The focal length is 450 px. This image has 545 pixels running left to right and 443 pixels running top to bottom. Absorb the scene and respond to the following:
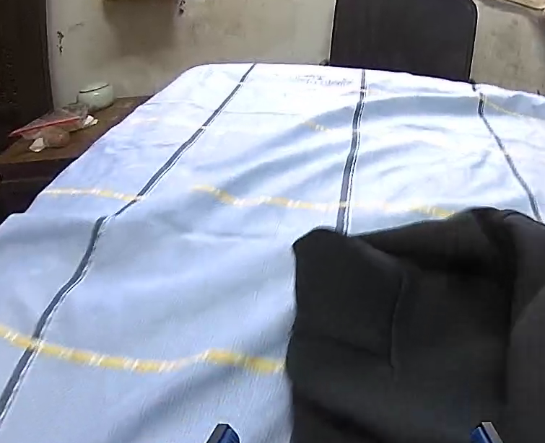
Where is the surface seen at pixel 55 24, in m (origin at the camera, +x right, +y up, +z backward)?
(-0.811, 0.756, -1.386)

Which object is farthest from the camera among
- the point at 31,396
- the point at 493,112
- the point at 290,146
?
the point at 493,112

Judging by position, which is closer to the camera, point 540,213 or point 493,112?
point 540,213

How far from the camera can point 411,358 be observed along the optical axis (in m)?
0.184

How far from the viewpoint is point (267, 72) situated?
0.628 m

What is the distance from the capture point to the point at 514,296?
0.190 metres

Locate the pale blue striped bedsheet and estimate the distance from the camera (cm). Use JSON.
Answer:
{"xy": [136, 275], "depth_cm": 25.7}

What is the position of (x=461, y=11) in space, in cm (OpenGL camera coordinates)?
(52.6, 67.0, -116.6)

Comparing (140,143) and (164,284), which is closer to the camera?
(164,284)

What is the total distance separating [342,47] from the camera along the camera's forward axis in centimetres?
127.7

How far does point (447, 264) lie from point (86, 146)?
1.147 meters

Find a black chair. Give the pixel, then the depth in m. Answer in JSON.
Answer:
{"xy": [402, 25], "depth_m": 1.216}

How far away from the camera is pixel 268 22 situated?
1.326 metres

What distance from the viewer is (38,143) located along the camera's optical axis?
1189 millimetres

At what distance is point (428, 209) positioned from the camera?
1.043 ft

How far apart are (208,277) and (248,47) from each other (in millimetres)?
1272

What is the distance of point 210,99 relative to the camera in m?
0.534

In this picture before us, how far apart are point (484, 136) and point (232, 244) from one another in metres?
0.334

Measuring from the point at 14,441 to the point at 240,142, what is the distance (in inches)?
12.63
